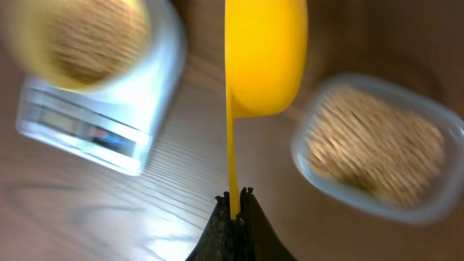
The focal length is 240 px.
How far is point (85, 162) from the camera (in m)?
0.307
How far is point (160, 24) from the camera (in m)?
0.252
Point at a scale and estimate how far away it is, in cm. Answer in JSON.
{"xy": [104, 130], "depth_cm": 28.3}
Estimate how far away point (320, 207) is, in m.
0.307
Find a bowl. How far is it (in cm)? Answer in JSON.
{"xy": [421, 214], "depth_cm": 22.9}
